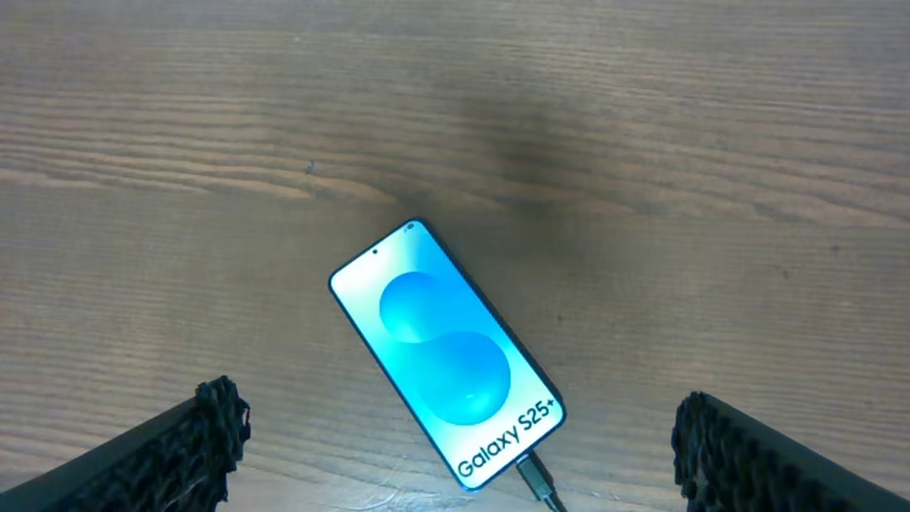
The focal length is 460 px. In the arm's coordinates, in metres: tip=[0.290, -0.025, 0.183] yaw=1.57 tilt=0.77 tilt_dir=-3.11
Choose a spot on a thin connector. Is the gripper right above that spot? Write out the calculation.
Thin connector: at (532, 468)
Where the gripper would land: (466, 412)
Offset right in the picture ≈ 0.037 m
Offset up in the picture ≈ -0.031 m
Picture right, in the arm's axes = (cos(yaw), sin(yaw)) = (cos(1.57), sin(1.57)) = (0.001, 1.000)
Picture up, in the arm's axes = (-sin(yaw), cos(yaw)) = (-1.000, 0.001)
Move = offset right × picture right + offset up × picture up = 0.037 × (0.001, 1.000) + (-0.031) × (-1.000, 0.001) = (0.031, 0.037) m
Target = tip + move = (0.290, -0.025) + (0.031, 0.037) = (0.321, 0.012) m
Length of the move = √(0.031² + 0.037²) = 0.048 m
Lined up (within 0.02 m)? 0.048 ≥ 0.02, so no
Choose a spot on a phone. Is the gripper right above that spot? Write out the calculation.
Phone: at (478, 393)
Where the gripper would land: (466, 412)
Offset right in the picture ≈ 0.007 m
Offset up in the picture ≈ 0.010 m
Picture right, in the arm's axes = (cos(yaw), sin(yaw)) = (cos(1.57), sin(1.57)) = (0.001, 1.000)
Picture up, in the arm's axes = (-sin(yaw), cos(yaw)) = (-1.000, 0.001)
Move = offset right × picture right + offset up × picture up = 0.007 × (0.001, 1.000) + 0.010 × (-1.000, 0.001) = (-0.010, 0.007) m
Target = tip + move = (0.290, -0.025) + (-0.010, 0.007) = (0.280, -0.018) m
Length of the move = √((-0.010)² + 0.007²) = 0.012 m
Lined up (within 0.02 m)? 0.012 < 0.02, so yes
